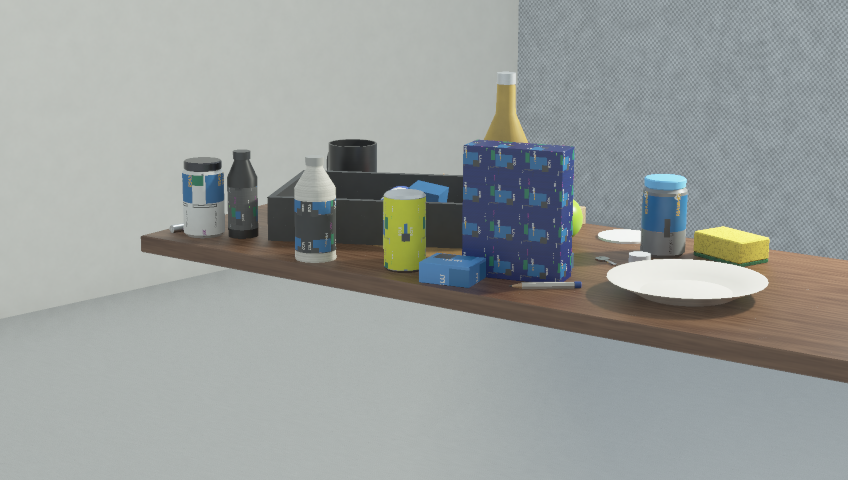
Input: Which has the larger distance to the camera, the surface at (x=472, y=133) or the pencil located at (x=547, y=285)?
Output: The surface at (x=472, y=133), by depth.
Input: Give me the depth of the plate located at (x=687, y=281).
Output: Maybe 2.34 m.
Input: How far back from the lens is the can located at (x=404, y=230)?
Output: About 2.38 m.
